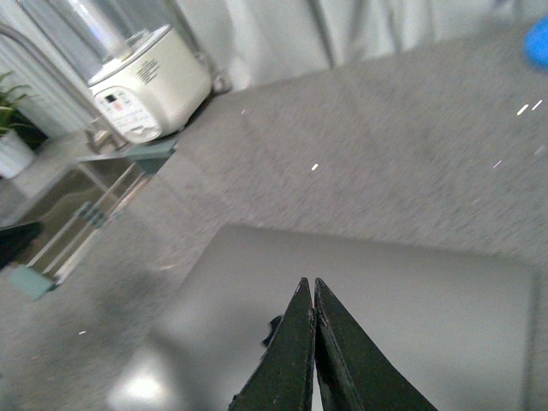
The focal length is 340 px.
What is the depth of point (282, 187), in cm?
43.9
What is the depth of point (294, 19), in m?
0.573
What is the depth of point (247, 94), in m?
0.727
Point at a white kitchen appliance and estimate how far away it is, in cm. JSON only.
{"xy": [147, 81], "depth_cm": 67.6}
